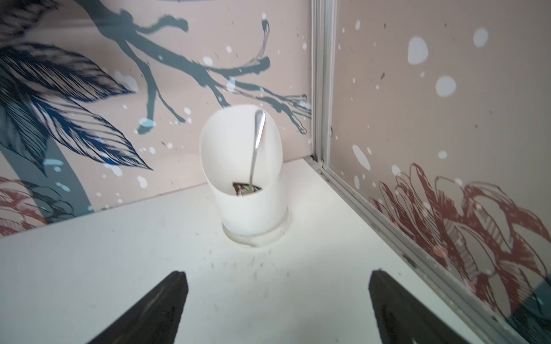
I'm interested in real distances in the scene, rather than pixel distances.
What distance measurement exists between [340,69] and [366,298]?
41.9 cm

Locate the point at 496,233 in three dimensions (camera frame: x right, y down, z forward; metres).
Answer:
(0.278, 0.075, 0.243)

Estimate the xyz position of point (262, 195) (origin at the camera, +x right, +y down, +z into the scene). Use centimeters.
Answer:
(-1.8, 3.1, 25.4)

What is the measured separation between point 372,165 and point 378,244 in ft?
0.579

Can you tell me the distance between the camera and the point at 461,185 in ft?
0.876

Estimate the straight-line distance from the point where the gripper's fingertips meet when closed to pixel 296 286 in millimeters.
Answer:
184

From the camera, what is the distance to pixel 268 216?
0.281 meters

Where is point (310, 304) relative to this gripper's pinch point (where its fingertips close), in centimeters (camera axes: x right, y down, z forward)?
(4.1, 10.1, 13.9)

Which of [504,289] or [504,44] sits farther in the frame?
[504,289]

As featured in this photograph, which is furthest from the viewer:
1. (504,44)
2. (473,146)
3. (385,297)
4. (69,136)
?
(69,136)

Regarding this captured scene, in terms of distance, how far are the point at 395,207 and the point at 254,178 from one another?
0.284 metres

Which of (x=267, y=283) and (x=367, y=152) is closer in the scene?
(x=267, y=283)

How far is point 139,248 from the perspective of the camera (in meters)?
0.324

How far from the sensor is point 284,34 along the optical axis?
46.1cm

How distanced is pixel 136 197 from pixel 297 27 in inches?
21.72

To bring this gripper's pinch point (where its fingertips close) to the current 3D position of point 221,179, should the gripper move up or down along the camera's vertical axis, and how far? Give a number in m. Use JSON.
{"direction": "up", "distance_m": 0.036}

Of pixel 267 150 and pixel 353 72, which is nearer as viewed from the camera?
pixel 267 150

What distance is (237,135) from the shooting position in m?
0.318

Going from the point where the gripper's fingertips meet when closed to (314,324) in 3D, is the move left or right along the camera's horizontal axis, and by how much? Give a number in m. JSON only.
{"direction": "right", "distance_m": 0.043}

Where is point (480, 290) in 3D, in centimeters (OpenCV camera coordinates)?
(29.0, 15.9, 27.2)

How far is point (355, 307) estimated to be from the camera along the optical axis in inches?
8.98

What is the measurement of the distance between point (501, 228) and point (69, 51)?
0.716m

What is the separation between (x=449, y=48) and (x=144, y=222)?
0.551m

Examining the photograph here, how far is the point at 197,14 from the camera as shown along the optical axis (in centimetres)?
38.9

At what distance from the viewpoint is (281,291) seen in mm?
248

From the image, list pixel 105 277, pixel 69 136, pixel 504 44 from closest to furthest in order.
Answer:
pixel 504 44
pixel 105 277
pixel 69 136

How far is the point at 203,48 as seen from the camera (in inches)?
16.46
